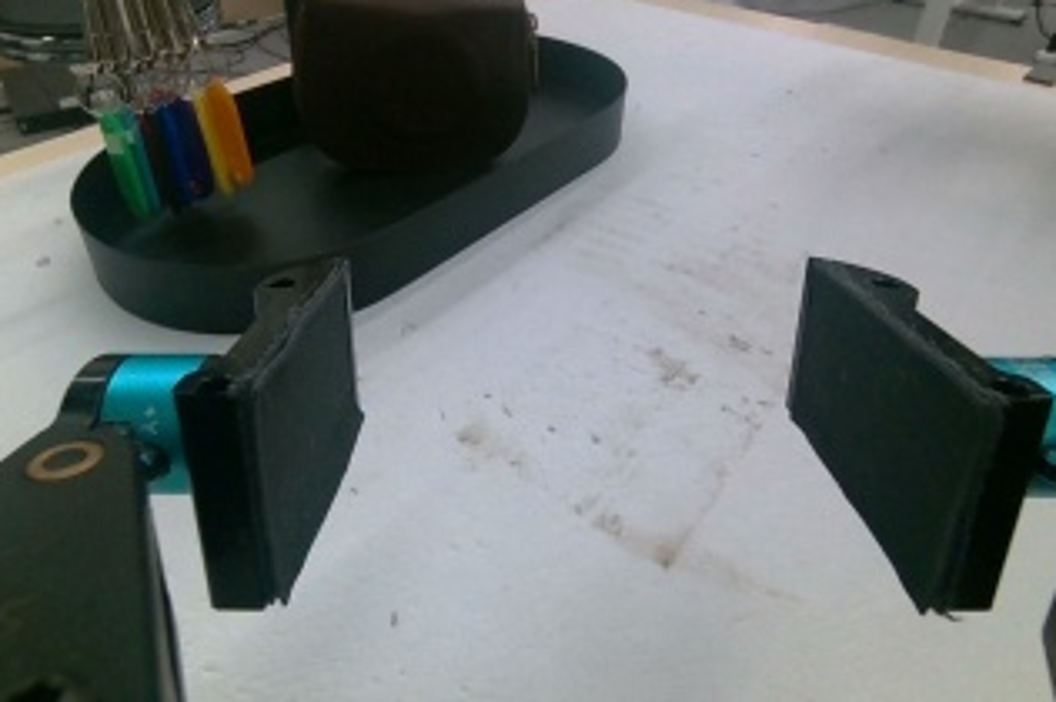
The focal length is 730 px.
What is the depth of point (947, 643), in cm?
17.7
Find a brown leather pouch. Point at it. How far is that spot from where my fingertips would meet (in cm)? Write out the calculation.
Where the fingertips would meet: pixel (573, 348), depth ~ 11.4 cm
Brown leather pouch: pixel (409, 55), depth ~ 32.1 cm
Forward = object depth - fingertip depth = 32.1 - 11.4 = 20.7 cm
Right of the fingertips ~ -5.5 cm
Down from the fingertips ~ -11.6 cm
Straight-line distance = sqrt(forward**2 + right**2 + down**2) = sqrt(20.7**2 + (-5.5)**2 + (-11.6)**2) = 24.4 cm
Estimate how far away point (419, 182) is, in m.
0.362
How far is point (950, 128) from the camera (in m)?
0.428
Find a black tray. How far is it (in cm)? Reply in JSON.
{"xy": [208, 272], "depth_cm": 24.8}
